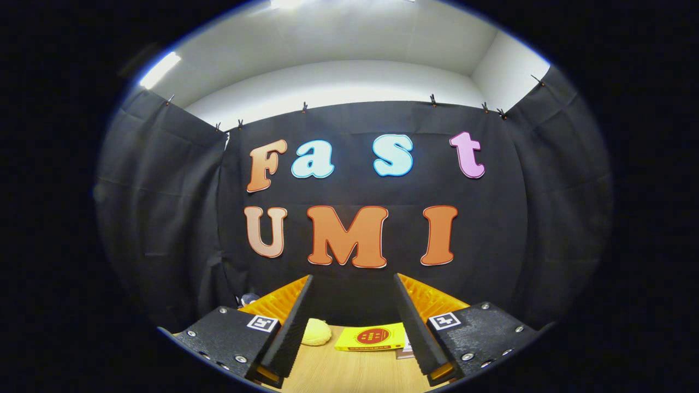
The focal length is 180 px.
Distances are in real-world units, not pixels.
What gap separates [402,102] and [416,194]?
0.67 metres

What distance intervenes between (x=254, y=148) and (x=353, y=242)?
946mm

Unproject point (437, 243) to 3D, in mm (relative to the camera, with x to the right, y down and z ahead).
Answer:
(383, 213, 758)

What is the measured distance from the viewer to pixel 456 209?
76.7 centimetres

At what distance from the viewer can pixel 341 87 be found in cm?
110.5

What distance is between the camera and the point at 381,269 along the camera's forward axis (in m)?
0.78

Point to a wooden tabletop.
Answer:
(349, 371)

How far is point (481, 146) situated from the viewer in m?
0.79

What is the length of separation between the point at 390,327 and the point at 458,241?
21.57 inches

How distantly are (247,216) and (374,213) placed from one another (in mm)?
751

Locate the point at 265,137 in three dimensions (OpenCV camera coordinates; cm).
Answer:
(-60.8, -51.0, 102.0)

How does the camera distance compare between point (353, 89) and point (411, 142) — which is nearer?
point (411, 142)

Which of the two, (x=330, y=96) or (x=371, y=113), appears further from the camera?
(x=330, y=96)

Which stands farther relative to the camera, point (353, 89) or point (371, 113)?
point (353, 89)

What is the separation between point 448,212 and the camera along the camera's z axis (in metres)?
0.77

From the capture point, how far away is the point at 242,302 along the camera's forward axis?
55.4 centimetres

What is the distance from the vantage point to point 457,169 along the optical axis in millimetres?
794

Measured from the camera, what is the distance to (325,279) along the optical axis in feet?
2.66
